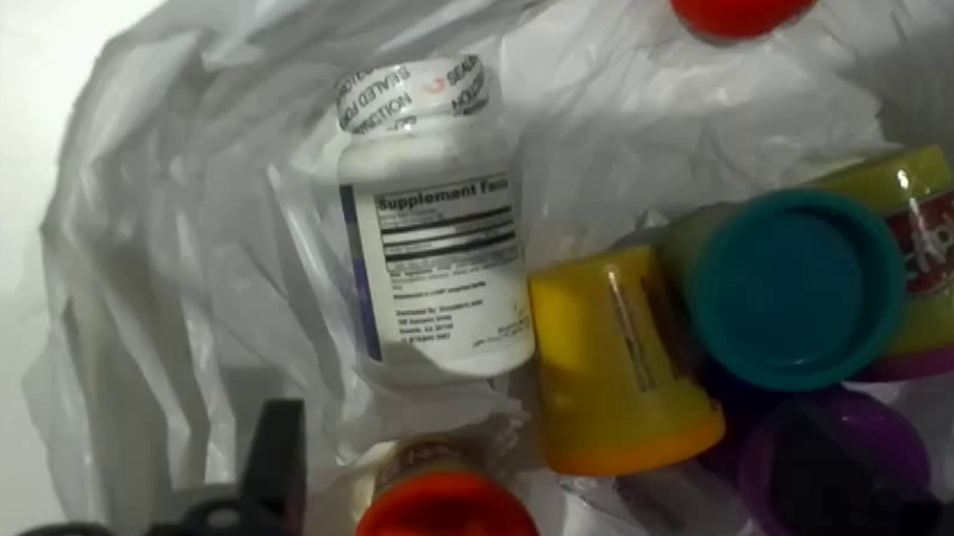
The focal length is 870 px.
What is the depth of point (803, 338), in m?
0.218
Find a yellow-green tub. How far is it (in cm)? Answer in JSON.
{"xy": [946, 245], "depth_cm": 22.5}
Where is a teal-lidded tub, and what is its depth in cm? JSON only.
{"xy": [804, 287], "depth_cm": 21.6}
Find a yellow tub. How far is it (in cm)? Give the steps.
Location: (619, 366)
Opposite edges: (590, 256), (641, 473)
Size in pixels = √((641 - 590)² + (473 - 256)²) = 223 px
Real size ≈ 5.8 cm
Depth = focal length · real size / size in pixels = 870 · 5.8 / 223 = 22.6 cm
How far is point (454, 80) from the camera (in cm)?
21.7
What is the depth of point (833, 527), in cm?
13.9
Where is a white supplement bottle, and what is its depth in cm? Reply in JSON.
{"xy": [441, 245], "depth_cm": 21.7}
